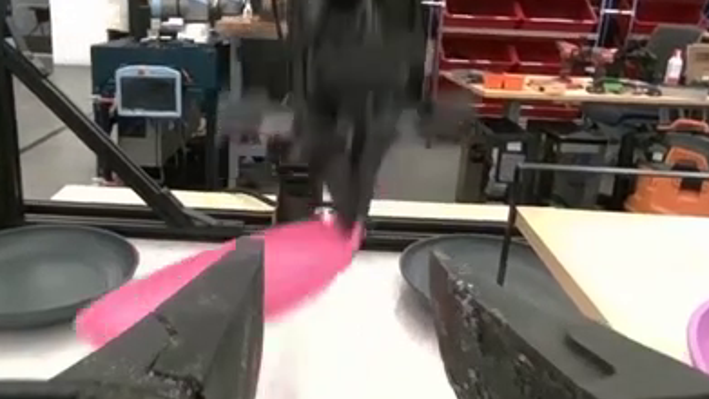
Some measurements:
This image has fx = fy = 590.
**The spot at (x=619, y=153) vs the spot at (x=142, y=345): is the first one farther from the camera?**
Yes

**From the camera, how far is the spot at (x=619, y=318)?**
1.0 feet

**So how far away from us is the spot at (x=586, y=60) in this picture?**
10.5 feet

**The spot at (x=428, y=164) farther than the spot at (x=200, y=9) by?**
3.7 feet

